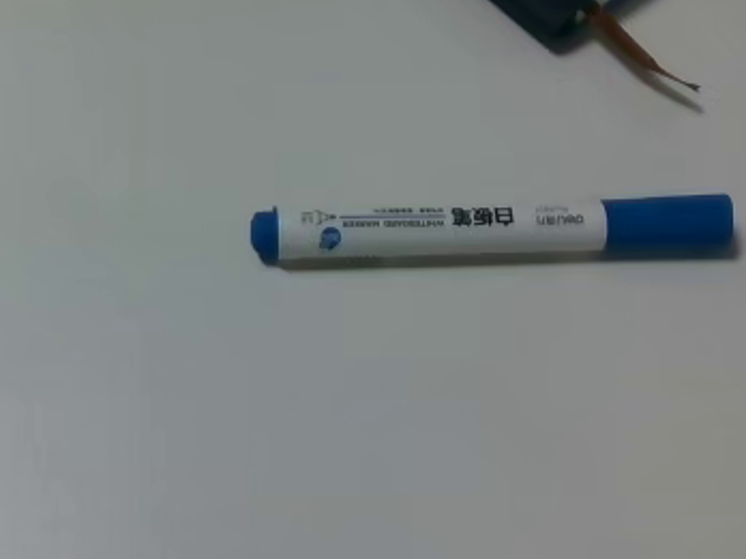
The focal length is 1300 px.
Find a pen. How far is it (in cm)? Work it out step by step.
Location: (642, 228)
Edges: (251, 238), (733, 224)
Apparent size = √((733 - 251)² + (238 - 224)²) = 482 px
Actual size ≈ 14.2 cm
Distance from the camera = focal length × actual size / apparent size = 1300 × 14.2 / 482 = 38.3 cm
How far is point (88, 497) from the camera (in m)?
0.35
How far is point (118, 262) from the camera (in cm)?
39.1
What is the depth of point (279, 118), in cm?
42.1
